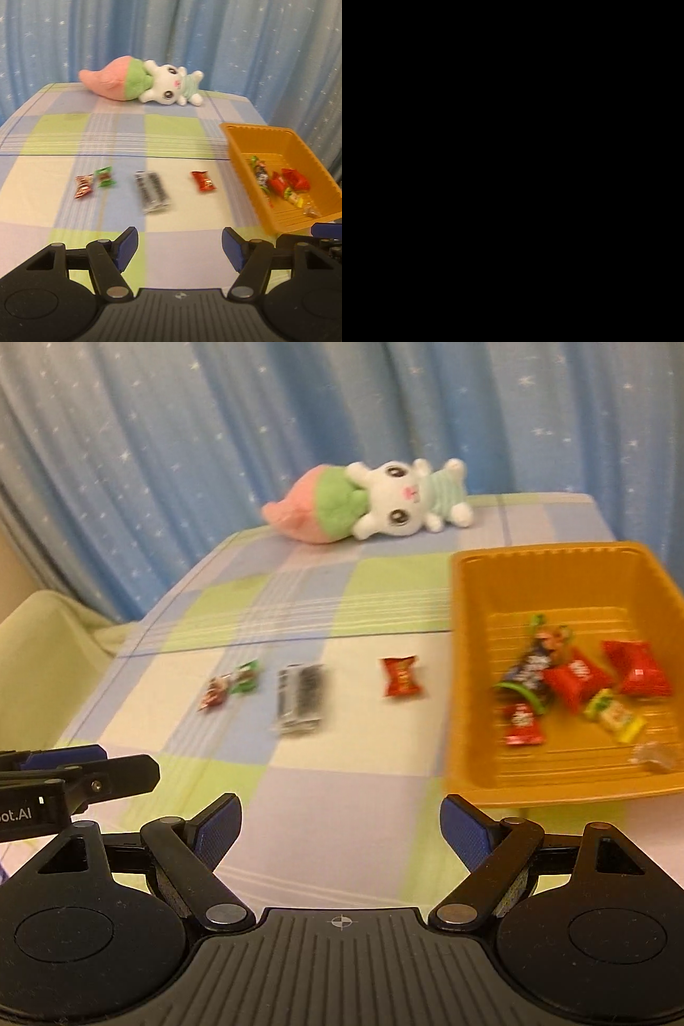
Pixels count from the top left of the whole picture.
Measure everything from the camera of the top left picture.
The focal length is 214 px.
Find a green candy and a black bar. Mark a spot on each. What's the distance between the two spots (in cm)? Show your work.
Green candy: pixel (104, 176), depth ≈ 36.3 cm
Black bar: pixel (152, 192), depth ≈ 34.4 cm
Difference across the image ≈ 9.3 cm
Depth difference = 36.3 − 34.4 = 1.9 cm
Straight-line distance = √(difference across the image² + depth difference²) = √(9.3² + 1.9²) = 9.5 cm
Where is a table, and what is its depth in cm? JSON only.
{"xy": [180, 135], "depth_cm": 50.5}
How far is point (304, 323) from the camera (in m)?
0.041
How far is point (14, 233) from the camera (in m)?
0.259
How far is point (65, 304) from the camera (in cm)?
4.9
